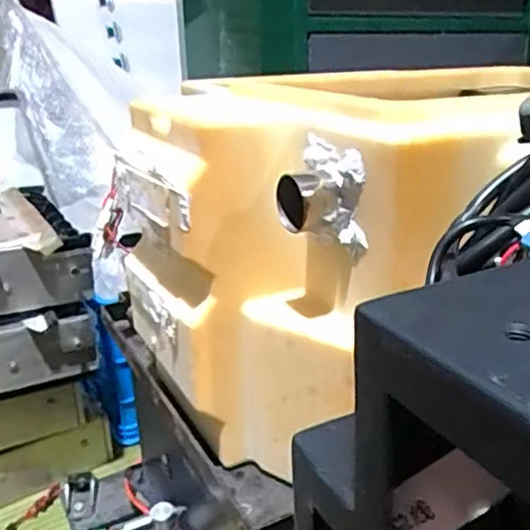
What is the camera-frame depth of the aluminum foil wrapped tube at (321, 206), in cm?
33.5
